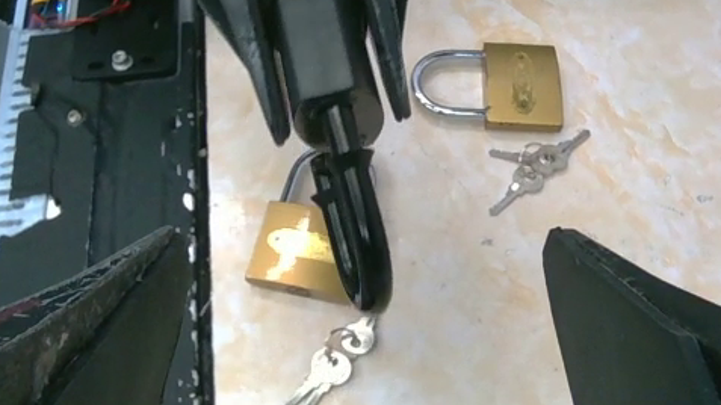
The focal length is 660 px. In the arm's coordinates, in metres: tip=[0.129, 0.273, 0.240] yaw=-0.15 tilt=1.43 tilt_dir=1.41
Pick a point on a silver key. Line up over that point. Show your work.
Silver key: at (328, 366)
Where the gripper would land: (369, 268)
Gap right in the image ≈ -0.016 m
Gap up in the image ≈ 0.028 m (measured in the arm's xy plane; from this camera angle, the point appears below the landing spot)
Image right, in the arm's axes = (cos(yaw), sin(yaw)) = (cos(-0.15), sin(-0.15)) = (0.989, -0.149)
Image up, in the arm's axes = (-sin(yaw), cos(yaw)) = (0.149, 0.989)
Move = gap right · image right + gap up · image up = -0.016 · (0.989, -0.149) + 0.028 · (0.149, 0.989) = (-0.012, 0.030) m
Target = tip + move = (0.129, 0.273) + (-0.012, 0.030) = (0.117, 0.303) m
Length of the move = √((-0.012)² + 0.030²) = 0.032 m
Lined up before moving (within 0.02 m)? 0.032 ≥ 0.02, so no
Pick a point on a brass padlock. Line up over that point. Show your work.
Brass padlock: at (523, 108)
Where the gripper would land: (369, 268)
Gap right in the image ≈ 0.104 m
Gap up in the image ≈ 0.190 m
Image right, in the arm's axes = (cos(yaw), sin(yaw)) = (cos(-0.15), sin(-0.15)) = (0.989, -0.149)
Image up, in the arm's axes = (-sin(yaw), cos(yaw)) = (0.149, 0.989)
Move = gap right · image right + gap up · image up = 0.104 · (0.989, -0.149) + 0.190 · (0.149, 0.989) = (0.131, 0.172) m
Target = tip + move = (0.129, 0.273) + (0.131, 0.172) = (0.260, 0.445) m
Length of the move = √(0.131² + 0.172²) = 0.216 m
Lined up before moving (within 0.02 m)? 0.216 ≥ 0.02, so no
